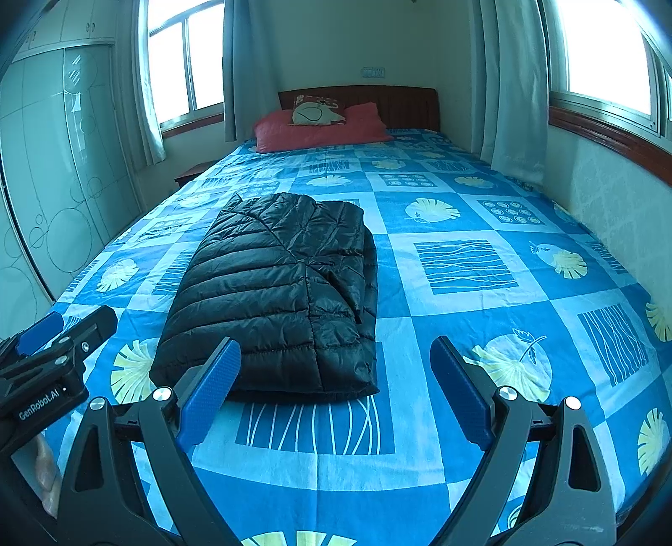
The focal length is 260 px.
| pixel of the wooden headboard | (x=395, y=105) |
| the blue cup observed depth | Blue cup not found |
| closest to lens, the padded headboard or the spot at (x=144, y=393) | Not in this picture |
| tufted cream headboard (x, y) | No tufted cream headboard in view |
